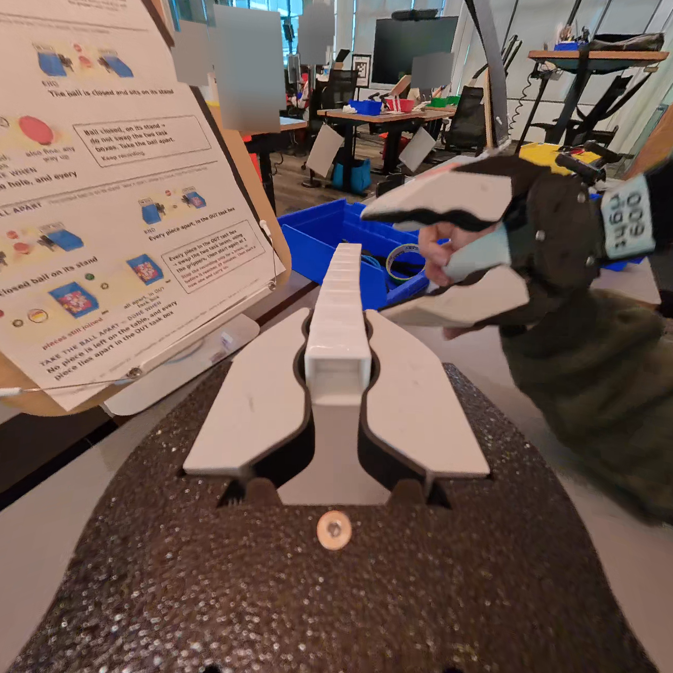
camera-to-point at column 273, row 579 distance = 4.3 centimeters.
camera distance the point at column 171, row 379 minus the point at column 383, row 602 = 34.6 centimeters.
measured distance the point at column 383, row 602 to the point at column 412, row 247 = 61.0 centimeters.
estimated depth of the point at column 412, row 247 = 58.8 centimeters.
the point at column 437, row 599 range from camera = 4.1 centimeters.
